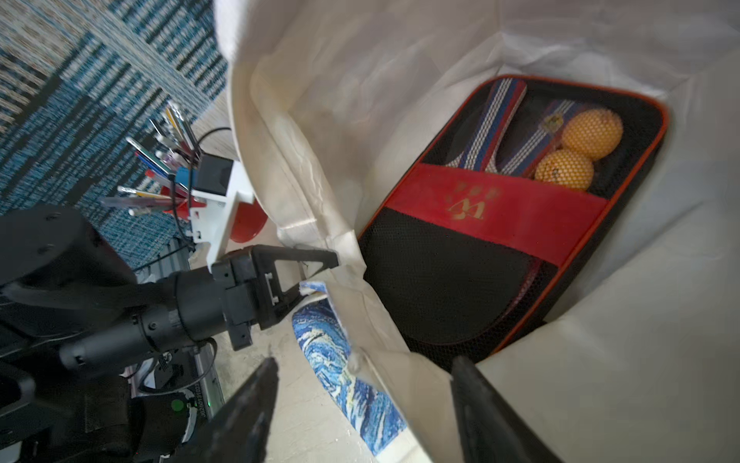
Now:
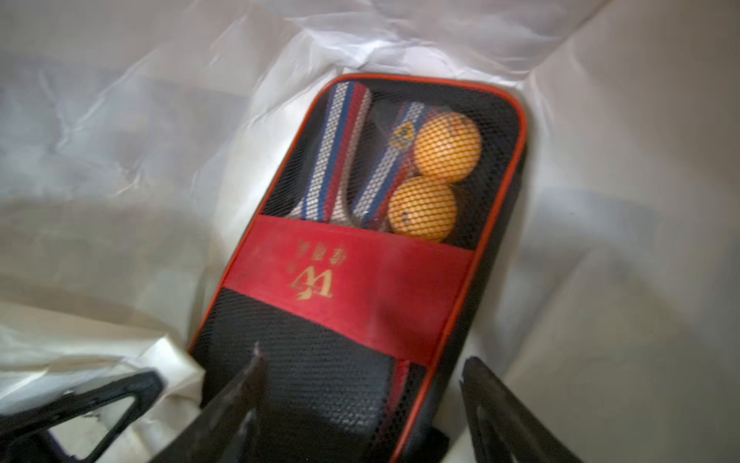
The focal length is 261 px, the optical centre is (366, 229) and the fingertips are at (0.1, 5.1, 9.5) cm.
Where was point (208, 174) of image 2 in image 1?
[389, 129]
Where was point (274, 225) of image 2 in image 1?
[434, 169]
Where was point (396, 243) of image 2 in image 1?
[544, 189]
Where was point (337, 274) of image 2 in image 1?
[489, 205]
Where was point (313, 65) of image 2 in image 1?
[489, 59]
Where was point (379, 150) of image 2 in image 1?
[529, 130]
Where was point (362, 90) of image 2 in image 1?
[522, 86]
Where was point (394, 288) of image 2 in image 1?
[539, 217]
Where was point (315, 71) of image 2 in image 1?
[487, 64]
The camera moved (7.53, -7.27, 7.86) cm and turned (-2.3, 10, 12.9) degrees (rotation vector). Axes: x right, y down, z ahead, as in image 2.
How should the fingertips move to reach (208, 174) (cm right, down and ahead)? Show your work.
In image 1: (389, 129)
Lens distortion: small
With the camera's turn undone = (389, 129) rotated by (2.3, -10, -12.9) degrees = (319, 119)
Disparity in x = 319 - 208 = 111 px
Pixels from centre = 319 - 366 = -47 px
Depth = (focal length * move right - pixels from centre * move ahead) / disparity = (261 * 7.53 - (-47) * 7.86) / 111 = (1965.33 - (-369.42)) / 111 = 2334.75 / 111 = 21.0 cm
Right of the camera: about -12.7 cm
Down from the camera: about -4.1 cm
From the fingertips = (right, down, depth) - fingertips = (-12.7, -4.1, 21.0) - (0.1, 5.1, 9.5) = (-12.8, -9.2, 11.5) cm
Between the fingers? no
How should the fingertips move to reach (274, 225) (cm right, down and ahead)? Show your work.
In image 1: (434, 169)
Lens distortion: small
With the camera's turn undone = (434, 169) rotated by (2.3, -10, -12.9) degrees = (372, 151)
Disparity in x = 372 - 274 = 98 px
Pixels from centre = 372 - 366 = 6 px
Depth = (focal length * move right - pixels from centre * move ahead) / disparity = (261 * 7.53 - 6 * 7.86) / 98 = (1965.33 - 47.16) / 98 = 1918.17 / 98 = 19.6 cm
Right of the camera = (x - centre x) * depth / focal length = (274 - 366) * 19.6 / 261 = -6.9 cm
Down from the camera = (y - centre y) * depth / focal length = (225 - 229) * 19.6 / 261 = -0.3 cm
From the fingertips = (right, down, depth) - fingertips = (-6.9, -0.3, 19.6) - (0.1, 5.1, 9.5) = (-7.0, -5.4, 10.1) cm
Between the fingers? no
